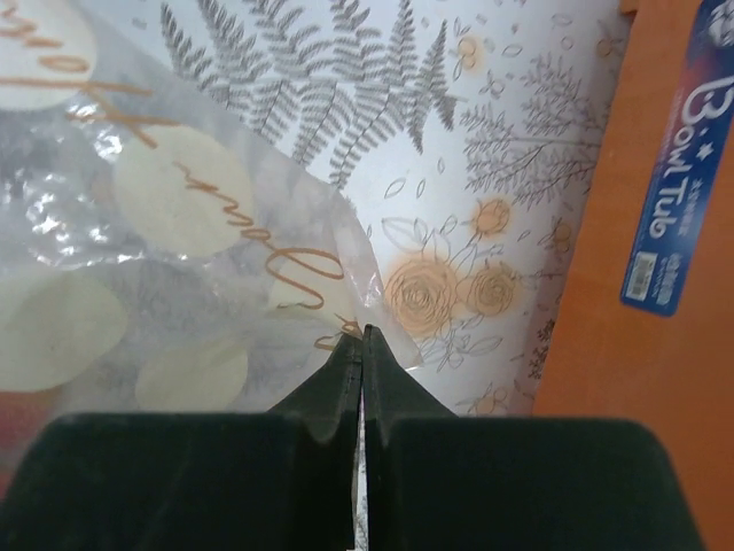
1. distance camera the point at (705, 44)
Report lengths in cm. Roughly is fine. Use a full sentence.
The camera sees the point at (705, 44) at a depth of 17 cm.
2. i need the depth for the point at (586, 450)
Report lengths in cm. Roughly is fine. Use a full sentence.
The z-distance from the camera to the point at (586, 450) is 3 cm.
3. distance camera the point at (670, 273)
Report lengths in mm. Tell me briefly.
The point at (670, 273) is at a depth of 164 mm.
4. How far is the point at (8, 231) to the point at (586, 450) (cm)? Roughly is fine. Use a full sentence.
The direct distance between the point at (8, 231) and the point at (586, 450) works out to 22 cm.
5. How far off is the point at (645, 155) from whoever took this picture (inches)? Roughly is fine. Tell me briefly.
The point at (645, 155) is at a depth of 7 in.
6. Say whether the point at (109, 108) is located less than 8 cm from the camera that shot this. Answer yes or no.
No
